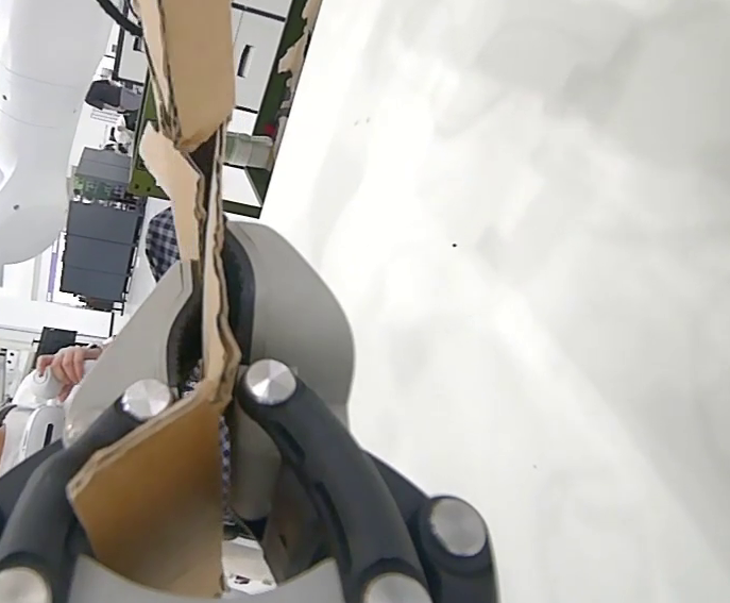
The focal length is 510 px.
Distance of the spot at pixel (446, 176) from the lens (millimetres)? approximately 363 millimetres
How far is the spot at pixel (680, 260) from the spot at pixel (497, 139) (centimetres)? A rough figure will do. approximately 13 centimetres
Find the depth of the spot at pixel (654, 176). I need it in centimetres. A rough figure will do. approximately 24 centimetres
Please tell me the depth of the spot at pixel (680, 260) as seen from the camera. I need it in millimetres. approximately 227 millimetres
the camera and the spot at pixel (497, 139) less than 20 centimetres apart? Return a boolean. false
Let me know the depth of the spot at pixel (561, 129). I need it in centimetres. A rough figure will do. approximately 28 centimetres
